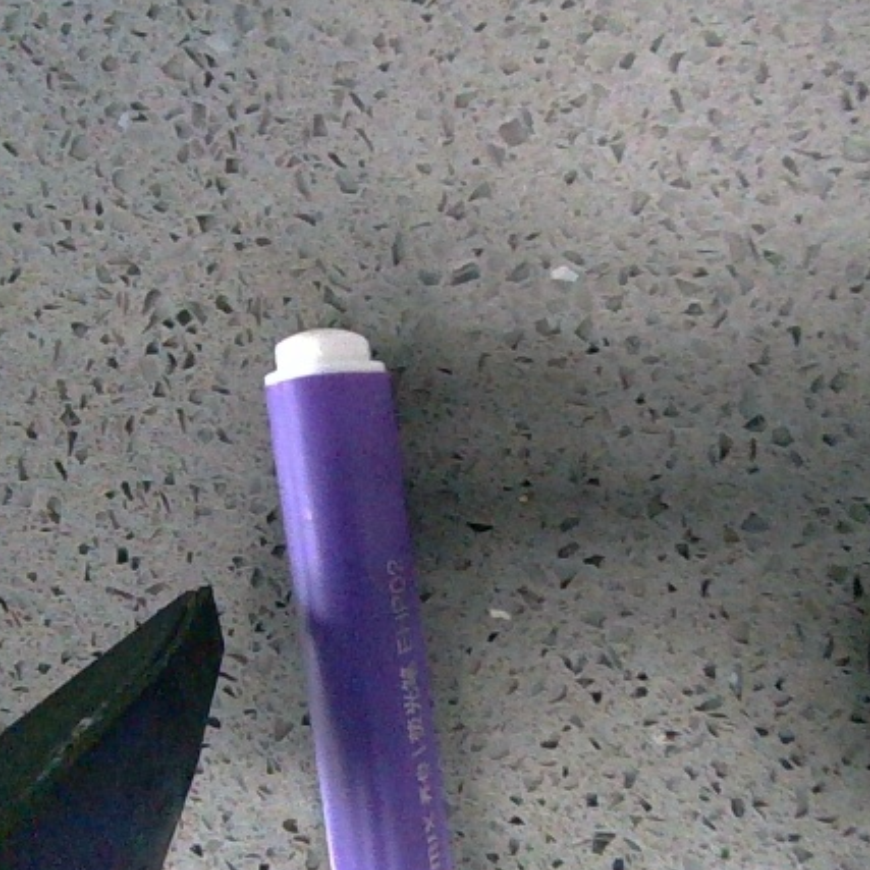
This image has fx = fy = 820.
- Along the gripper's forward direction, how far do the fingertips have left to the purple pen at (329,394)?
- Approximately 0.010 meters.
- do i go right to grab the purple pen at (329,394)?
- No
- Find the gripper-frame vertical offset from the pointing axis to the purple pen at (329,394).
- Up 0.027 meters.
